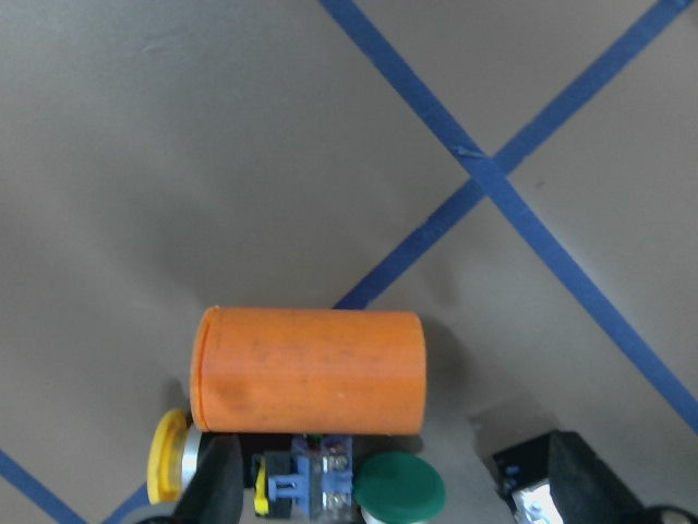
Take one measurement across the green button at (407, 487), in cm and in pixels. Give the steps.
True size ≈ 3.7 cm
Edges: (354, 487), (443, 487)
Size in the image = 443 − 354 = 89 px
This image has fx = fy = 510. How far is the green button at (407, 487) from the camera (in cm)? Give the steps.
Depth = focal length × true size ÷ size in the image = 510 × 3.7 ÷ 89 = 21.2 cm
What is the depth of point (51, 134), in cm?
20.0
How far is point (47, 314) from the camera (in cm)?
21.4
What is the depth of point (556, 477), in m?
0.140
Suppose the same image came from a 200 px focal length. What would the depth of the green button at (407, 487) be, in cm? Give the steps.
Depth = focal length × true size ÷ size in the image = 200 × 3.7 ÷ 89 = 8.3 cm
